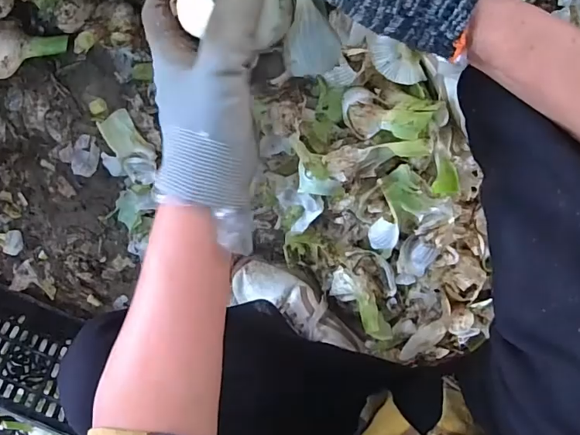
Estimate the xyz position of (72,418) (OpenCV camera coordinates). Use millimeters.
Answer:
(-162, 158, 314)

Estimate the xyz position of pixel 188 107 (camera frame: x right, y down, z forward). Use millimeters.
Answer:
(-52, -56, 237)

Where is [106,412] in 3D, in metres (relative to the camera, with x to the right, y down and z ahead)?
(-0.111, 0.123, 0.261)

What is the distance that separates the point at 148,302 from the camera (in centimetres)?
25.9

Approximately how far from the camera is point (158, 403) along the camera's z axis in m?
0.26

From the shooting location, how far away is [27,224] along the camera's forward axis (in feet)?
2.20

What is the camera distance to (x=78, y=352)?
329 mm

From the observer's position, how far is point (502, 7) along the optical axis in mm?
200

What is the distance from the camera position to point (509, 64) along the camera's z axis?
21.3cm

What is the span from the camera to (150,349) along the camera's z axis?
0.843 feet

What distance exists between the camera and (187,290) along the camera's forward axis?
26.2cm

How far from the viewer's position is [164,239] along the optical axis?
0.26 m
